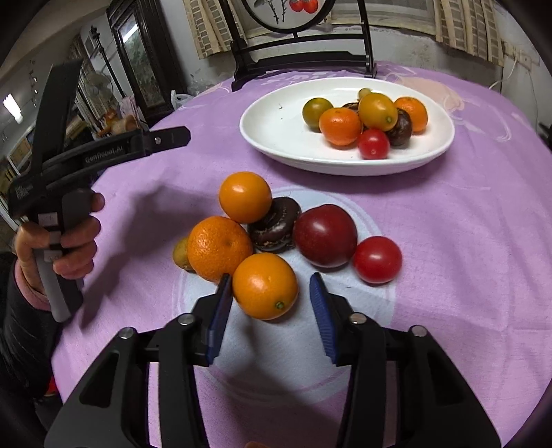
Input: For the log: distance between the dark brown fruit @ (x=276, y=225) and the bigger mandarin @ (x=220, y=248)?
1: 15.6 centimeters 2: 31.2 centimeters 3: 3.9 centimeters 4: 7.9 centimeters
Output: 3
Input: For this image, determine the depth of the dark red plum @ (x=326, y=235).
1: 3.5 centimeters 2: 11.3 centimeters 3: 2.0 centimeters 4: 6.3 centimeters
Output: 2
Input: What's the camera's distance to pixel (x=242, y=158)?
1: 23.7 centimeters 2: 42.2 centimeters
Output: 1
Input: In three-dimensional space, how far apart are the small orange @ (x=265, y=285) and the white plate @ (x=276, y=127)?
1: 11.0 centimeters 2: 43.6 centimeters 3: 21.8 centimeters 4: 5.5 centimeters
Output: 3
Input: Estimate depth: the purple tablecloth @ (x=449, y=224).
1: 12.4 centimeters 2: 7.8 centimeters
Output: 1
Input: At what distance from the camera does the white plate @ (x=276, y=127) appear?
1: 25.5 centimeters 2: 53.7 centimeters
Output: 1
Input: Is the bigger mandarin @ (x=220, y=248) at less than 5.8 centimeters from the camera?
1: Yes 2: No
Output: 2
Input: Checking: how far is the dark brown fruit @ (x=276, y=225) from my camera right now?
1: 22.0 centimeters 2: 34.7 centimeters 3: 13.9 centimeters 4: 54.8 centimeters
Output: 3
